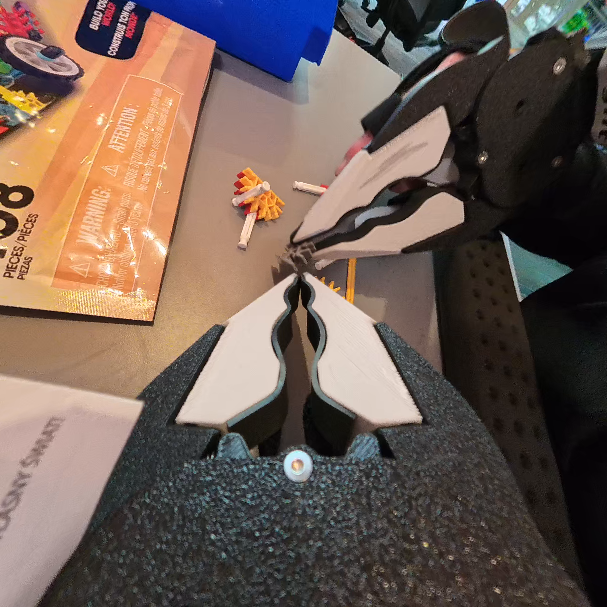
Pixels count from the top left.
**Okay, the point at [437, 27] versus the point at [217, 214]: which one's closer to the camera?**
The point at [217, 214]

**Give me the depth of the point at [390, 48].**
2125 mm

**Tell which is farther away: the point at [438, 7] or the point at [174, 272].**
The point at [438, 7]

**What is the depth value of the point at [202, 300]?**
152 mm

